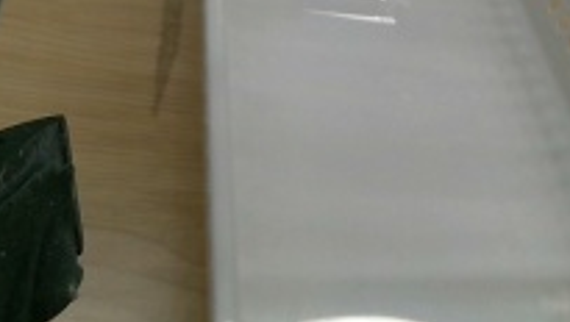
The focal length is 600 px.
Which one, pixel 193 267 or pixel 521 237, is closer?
pixel 193 267

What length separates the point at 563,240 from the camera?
260mm

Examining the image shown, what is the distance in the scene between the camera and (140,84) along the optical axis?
0.840ft

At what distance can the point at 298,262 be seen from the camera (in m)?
0.226

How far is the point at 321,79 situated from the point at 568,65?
137 millimetres

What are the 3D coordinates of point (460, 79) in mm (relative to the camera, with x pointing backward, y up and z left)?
(-301, 42, -89)

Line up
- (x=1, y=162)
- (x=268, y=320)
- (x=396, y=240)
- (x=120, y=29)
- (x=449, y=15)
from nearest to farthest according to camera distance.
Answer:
(x=1, y=162) < (x=268, y=320) < (x=396, y=240) < (x=120, y=29) < (x=449, y=15)

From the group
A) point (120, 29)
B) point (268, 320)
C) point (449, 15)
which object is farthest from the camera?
point (449, 15)

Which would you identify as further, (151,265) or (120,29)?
(120,29)

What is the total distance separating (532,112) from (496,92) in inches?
0.82

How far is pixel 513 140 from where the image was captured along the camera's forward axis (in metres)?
0.286

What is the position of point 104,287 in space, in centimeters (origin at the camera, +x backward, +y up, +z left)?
(-20.8, -4.2, 6.0)

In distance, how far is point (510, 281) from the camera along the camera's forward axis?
0.795 ft

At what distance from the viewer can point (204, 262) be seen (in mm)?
220

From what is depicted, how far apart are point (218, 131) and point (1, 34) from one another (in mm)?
146

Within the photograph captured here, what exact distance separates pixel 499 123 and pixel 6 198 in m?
0.260

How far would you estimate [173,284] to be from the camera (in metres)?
0.214

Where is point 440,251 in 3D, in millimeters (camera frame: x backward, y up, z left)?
(-243, -36, -63)

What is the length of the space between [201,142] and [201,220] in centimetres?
3.5

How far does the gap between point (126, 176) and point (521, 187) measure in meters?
0.172

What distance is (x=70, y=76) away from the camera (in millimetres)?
250

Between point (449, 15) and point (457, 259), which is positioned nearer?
point (457, 259)

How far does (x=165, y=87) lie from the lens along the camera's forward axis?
0.258 metres
